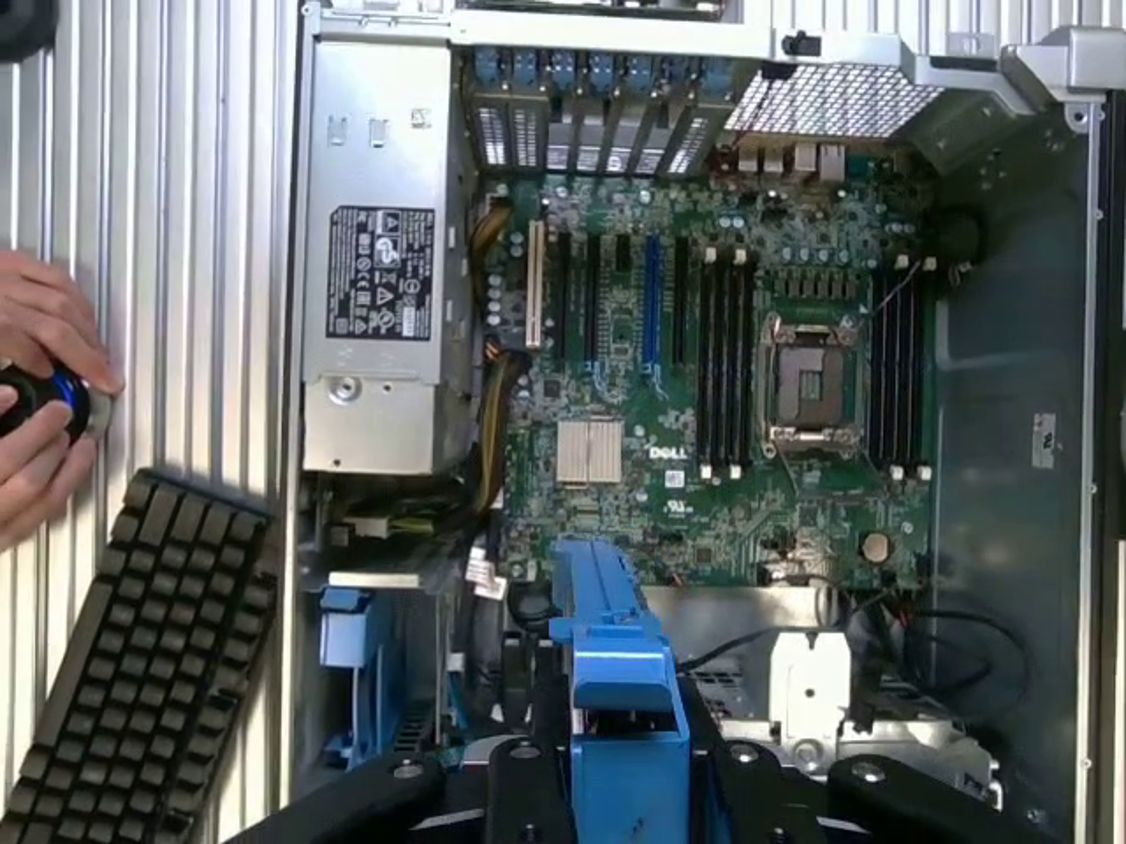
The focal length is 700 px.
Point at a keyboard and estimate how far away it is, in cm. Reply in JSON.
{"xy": [152, 658], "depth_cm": 46.5}
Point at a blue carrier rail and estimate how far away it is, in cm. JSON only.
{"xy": [614, 677], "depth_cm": 12.3}
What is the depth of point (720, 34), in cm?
33.8
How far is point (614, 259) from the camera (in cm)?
48.5
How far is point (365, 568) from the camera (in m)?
0.352
